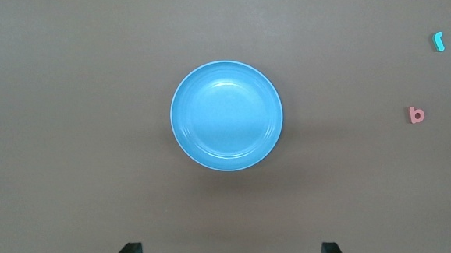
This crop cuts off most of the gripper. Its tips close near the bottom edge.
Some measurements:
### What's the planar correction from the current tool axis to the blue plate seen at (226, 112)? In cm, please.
3.6 centimeters to the left, then 6.9 centimeters up

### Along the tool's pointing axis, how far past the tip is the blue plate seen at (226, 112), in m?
0.389 meters

